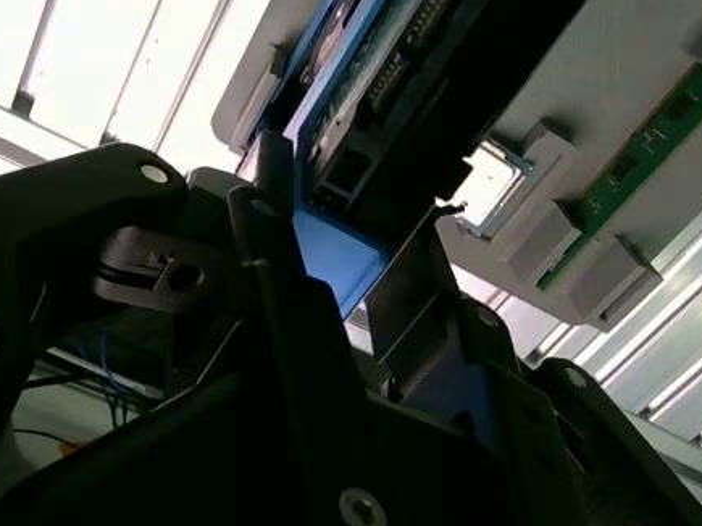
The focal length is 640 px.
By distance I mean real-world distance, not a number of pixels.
Between point (39,418) and point (233,49), the distance is 48.9 in.
As the crow flies, point (179,407) to point (10,44) is 9.3 in.
In this image, the depth of point (179,407) is roughly 2.9 in.
Looking at point (530,315) and point (10,44), what sits nearer the lens is point (10,44).
The camera sees point (520,454) at a depth of 3.3 in.
